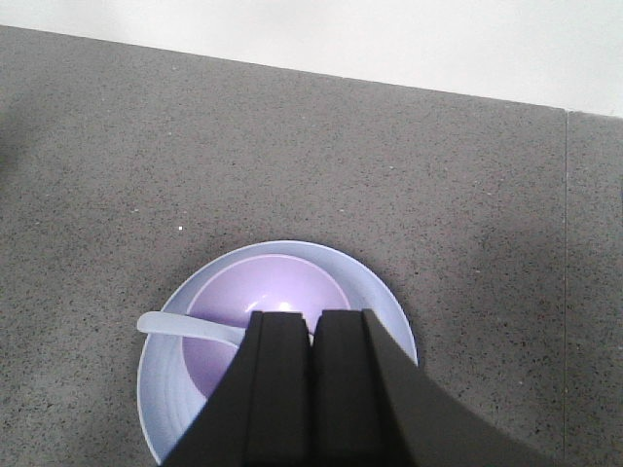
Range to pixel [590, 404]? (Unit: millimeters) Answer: 382 millimeters
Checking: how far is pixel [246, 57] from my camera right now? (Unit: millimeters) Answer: 662 millimeters
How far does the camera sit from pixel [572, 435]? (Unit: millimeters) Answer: 369 millimeters
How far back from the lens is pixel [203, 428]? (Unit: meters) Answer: 0.074 meters
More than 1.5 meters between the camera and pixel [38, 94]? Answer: no
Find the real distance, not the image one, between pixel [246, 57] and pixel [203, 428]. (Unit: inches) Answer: 25.3 inches
